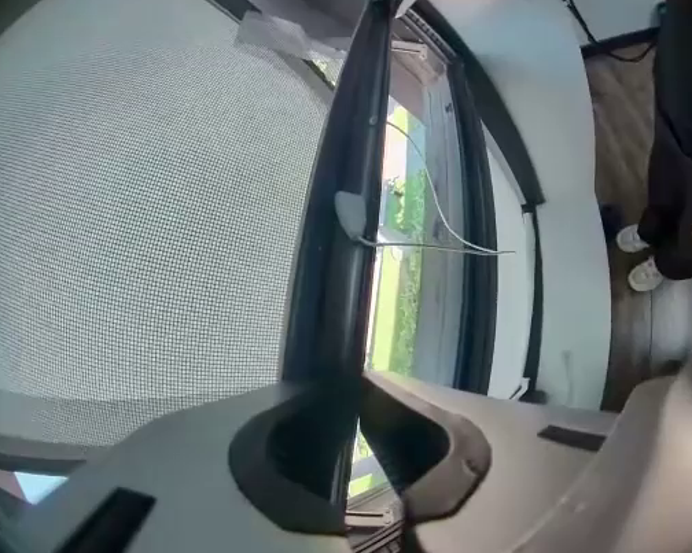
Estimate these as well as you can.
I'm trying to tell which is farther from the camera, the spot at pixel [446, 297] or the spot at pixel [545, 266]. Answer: The spot at pixel [545, 266] is further.
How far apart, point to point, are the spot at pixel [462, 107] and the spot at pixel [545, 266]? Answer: Around 852mm.
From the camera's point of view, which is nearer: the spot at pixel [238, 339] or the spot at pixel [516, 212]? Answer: The spot at pixel [238, 339] sits closer.
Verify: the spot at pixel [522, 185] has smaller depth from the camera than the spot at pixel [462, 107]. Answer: No
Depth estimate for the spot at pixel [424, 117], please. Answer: Roughly 369mm.
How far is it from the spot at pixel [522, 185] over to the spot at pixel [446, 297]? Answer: They're about 831mm apart.
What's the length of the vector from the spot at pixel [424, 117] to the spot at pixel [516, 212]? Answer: They're about 681mm apart.
